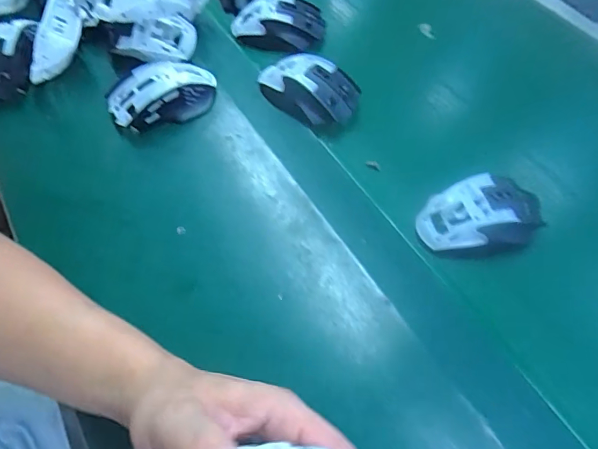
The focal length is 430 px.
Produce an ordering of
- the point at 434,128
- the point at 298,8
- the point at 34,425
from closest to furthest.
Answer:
the point at 34,425
the point at 298,8
the point at 434,128

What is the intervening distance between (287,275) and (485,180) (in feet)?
0.657

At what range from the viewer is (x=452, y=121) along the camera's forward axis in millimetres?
1147

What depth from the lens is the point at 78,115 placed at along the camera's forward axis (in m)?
0.463

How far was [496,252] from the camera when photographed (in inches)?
14.93

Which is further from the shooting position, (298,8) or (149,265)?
(298,8)

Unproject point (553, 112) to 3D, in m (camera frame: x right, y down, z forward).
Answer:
(0.576, -0.254, 0.965)

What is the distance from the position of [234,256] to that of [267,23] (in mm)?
303

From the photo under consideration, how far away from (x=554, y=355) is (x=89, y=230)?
1.362 feet

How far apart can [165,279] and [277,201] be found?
125 millimetres

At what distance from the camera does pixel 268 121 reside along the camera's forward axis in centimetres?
46.0

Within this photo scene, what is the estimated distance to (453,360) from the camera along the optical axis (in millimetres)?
329

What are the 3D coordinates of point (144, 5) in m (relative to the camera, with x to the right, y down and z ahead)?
(-0.164, -0.233, 0.454)

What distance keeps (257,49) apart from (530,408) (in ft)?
1.533

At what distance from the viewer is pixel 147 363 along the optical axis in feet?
0.840

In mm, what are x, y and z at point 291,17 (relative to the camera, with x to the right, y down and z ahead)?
(-9, -250, 516)

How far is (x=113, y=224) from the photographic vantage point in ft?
1.307

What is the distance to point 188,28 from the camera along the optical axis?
1.573 ft

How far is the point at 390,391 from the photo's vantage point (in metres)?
0.324

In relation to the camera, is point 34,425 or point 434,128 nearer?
point 34,425

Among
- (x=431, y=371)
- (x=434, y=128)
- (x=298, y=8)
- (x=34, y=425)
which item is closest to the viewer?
(x=431, y=371)

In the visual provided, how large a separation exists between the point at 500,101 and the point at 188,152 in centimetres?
88.1

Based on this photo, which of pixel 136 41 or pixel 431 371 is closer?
pixel 431 371
